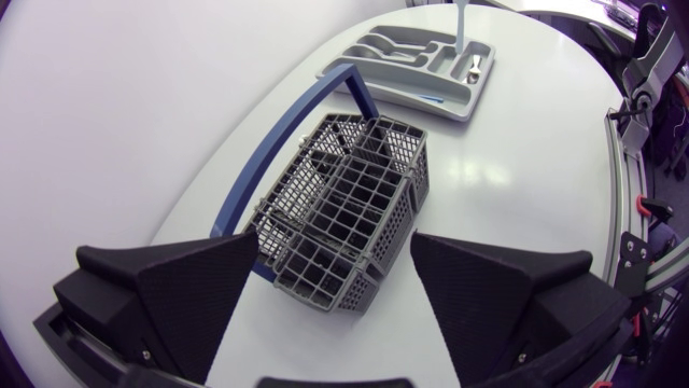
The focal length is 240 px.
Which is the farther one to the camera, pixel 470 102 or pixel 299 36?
pixel 299 36

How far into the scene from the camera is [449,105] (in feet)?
1.381

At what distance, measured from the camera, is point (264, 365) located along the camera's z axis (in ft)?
0.888

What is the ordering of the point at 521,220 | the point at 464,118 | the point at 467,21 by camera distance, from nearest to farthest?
the point at 521,220
the point at 464,118
the point at 467,21

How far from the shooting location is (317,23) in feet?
2.452

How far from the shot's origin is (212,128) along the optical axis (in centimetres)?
60.9

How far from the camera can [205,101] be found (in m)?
0.564

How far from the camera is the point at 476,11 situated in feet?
2.026

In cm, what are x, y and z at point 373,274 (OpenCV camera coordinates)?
(4.4, 11.1, 25.8)

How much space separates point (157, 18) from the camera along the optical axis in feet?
1.217

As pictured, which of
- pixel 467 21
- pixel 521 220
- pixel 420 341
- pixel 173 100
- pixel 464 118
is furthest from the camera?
pixel 467 21

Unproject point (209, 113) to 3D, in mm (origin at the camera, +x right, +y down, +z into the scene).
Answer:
(-339, -168, 587)

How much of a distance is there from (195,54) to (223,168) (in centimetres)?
30.9

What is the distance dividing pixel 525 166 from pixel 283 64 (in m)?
0.712

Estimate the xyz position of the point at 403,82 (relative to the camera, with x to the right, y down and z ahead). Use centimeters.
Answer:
(14.9, -20.2, 48.9)

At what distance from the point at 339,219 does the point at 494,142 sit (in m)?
0.298

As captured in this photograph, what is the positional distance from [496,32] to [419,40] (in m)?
0.260

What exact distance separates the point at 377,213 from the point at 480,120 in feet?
0.973

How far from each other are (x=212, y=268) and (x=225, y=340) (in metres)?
0.375

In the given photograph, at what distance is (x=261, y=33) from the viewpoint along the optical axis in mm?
611

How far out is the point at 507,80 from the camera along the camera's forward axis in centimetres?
40.1

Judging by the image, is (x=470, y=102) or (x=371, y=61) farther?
(x=371, y=61)

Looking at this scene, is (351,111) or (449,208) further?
(351,111)
